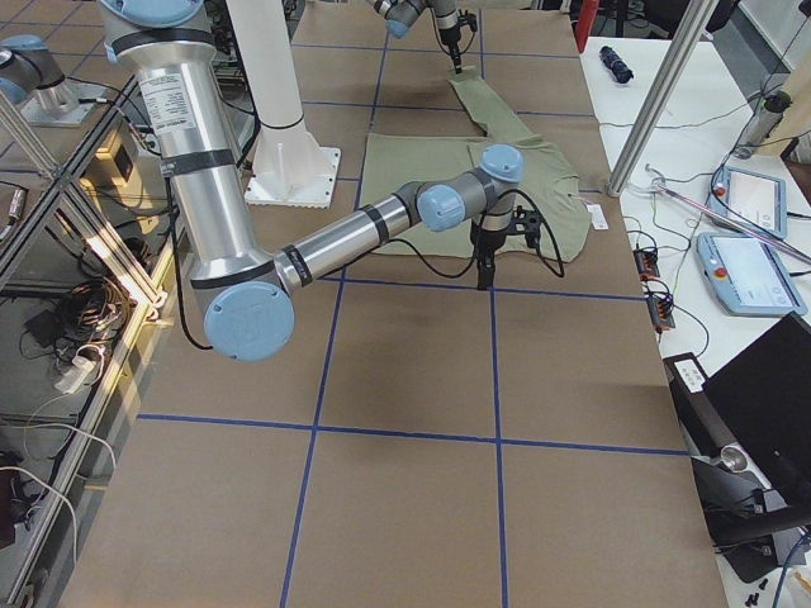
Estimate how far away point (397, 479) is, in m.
0.957
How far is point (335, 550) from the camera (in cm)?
88.5
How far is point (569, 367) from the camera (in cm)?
110.4
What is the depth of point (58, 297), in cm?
204.2
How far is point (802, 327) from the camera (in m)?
0.776
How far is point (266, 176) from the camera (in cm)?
145.8
